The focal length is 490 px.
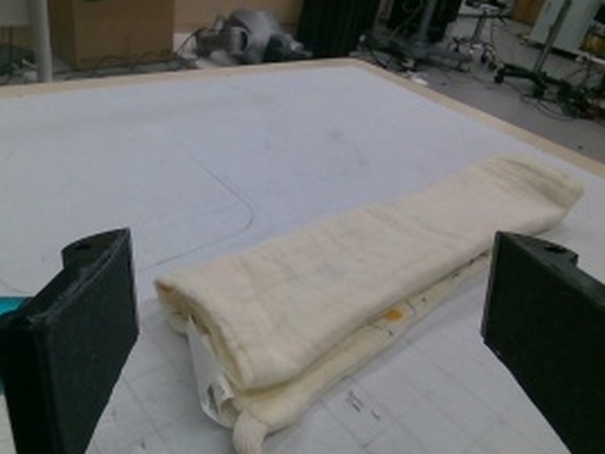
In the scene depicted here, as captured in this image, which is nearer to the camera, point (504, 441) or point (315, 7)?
point (504, 441)

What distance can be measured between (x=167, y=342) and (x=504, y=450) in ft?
0.457

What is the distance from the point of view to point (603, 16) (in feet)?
11.719

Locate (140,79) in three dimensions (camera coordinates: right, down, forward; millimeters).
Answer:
(-156, -142, 459)

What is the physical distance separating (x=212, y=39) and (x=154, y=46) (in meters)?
0.314

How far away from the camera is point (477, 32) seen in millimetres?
3645

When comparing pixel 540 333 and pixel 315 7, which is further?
pixel 315 7

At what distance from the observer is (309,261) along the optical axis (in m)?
0.236

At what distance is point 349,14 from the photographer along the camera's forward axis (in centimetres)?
150.3

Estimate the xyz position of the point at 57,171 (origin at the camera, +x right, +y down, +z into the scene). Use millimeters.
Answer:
(-151, -34, 288)

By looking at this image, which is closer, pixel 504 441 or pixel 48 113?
pixel 504 441

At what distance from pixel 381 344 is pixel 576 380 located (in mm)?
148

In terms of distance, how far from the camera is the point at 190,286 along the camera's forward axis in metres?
0.195

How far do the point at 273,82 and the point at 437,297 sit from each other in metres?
0.328

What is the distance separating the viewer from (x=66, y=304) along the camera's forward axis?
0.068m

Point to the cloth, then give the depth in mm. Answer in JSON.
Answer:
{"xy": [349, 282], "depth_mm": 227}

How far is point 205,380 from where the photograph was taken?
0.562 ft

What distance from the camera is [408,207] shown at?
302mm
